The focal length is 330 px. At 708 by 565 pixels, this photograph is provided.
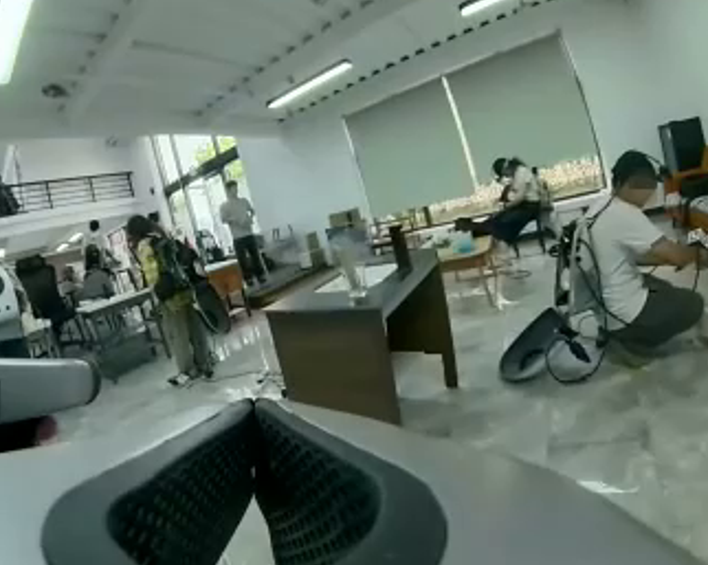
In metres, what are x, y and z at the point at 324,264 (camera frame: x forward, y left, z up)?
(5.586, 0.491, 0.293)

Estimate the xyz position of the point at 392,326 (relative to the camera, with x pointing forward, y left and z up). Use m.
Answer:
(1.849, -0.210, -0.238)

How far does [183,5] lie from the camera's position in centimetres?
172.1

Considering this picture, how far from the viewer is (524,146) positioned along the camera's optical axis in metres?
4.264

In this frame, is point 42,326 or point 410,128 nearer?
point 42,326

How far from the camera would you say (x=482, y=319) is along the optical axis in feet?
8.313

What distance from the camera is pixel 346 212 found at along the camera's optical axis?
17.237 ft

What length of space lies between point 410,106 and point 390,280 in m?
4.385

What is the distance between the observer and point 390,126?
4894mm

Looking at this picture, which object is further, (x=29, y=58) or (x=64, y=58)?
(x=64, y=58)

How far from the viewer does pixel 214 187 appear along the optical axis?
15.774 ft

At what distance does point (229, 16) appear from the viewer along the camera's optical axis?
6.832 ft

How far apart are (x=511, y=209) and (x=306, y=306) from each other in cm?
317.9

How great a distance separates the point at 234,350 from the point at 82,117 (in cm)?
298.8

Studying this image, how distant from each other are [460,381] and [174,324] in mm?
2030

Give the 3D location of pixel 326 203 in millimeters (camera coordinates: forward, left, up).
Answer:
(5304, 422, 1288)

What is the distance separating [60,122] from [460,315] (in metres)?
4.256

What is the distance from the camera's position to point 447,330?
1.716m

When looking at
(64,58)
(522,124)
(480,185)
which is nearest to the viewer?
(64,58)

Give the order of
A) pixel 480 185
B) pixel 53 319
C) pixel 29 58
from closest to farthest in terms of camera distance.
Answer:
1. pixel 29 58
2. pixel 53 319
3. pixel 480 185

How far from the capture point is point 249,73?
3234 millimetres

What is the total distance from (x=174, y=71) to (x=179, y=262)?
2.054 metres
